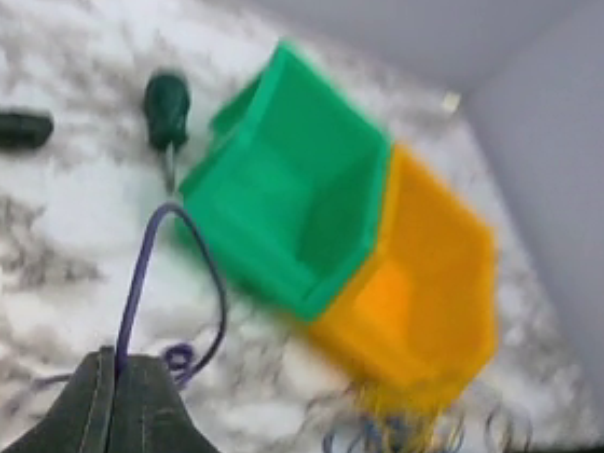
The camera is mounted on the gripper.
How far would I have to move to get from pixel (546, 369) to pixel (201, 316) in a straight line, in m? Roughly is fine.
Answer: Estimated: 0.41 m.
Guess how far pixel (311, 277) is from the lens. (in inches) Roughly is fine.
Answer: 22 in from the camera.
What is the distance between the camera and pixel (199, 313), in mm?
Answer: Depth: 544 mm.
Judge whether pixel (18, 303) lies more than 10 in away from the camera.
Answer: Yes
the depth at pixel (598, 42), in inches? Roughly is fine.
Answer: Close to 38 in.
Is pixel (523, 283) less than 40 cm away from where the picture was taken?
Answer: No
